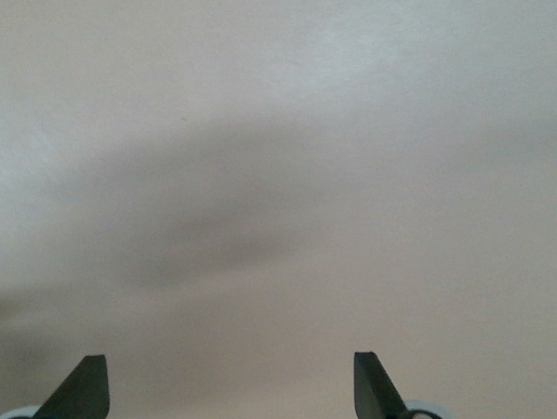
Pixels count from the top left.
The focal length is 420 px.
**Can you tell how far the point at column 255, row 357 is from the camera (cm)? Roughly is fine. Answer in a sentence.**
The estimated depth of the point at column 255, row 357 from the camera is 47 cm.

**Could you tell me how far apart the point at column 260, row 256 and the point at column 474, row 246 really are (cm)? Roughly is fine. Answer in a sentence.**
A string stretched from the point at column 260, row 256 to the point at column 474, row 246 would measure 22 cm.

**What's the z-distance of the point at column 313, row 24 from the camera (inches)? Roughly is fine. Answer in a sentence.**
The camera sees the point at column 313, row 24 at a depth of 15 in.

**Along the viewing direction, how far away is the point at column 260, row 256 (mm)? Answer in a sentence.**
The point at column 260, row 256 sits 441 mm from the camera.

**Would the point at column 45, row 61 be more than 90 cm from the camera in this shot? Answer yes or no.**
No.

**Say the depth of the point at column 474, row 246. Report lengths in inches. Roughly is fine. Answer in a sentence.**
The estimated depth of the point at column 474, row 246 from the camera is 17 in.

